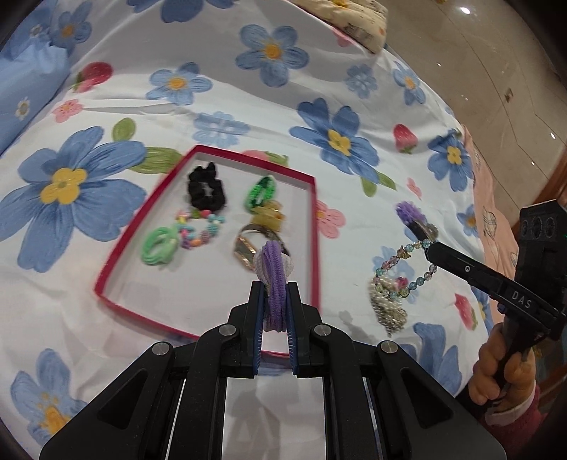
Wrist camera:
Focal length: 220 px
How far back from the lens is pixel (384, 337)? Pixel (384, 337) sits about 0.231 meters away.
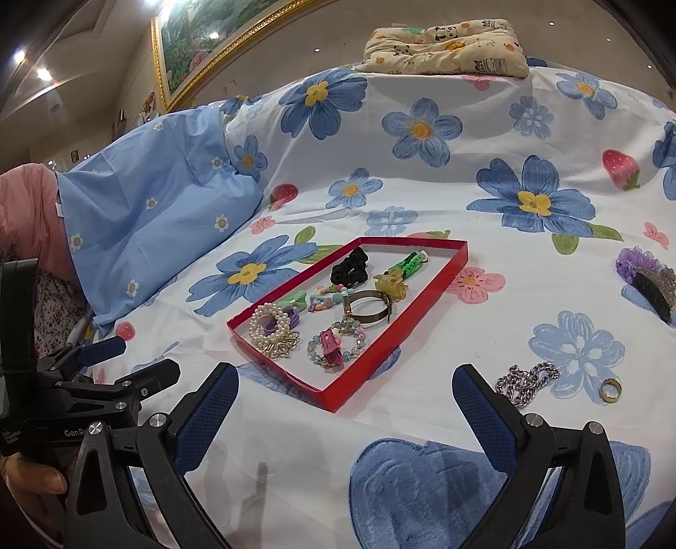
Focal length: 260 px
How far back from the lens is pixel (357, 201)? Pixel (357, 201) sits about 0.587 meters away.
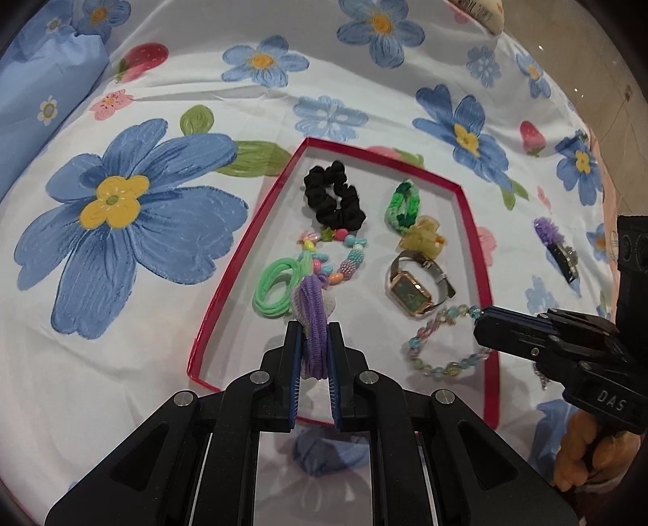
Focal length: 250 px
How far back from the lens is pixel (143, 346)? Pixel (143, 346) sits about 0.132 meters away.
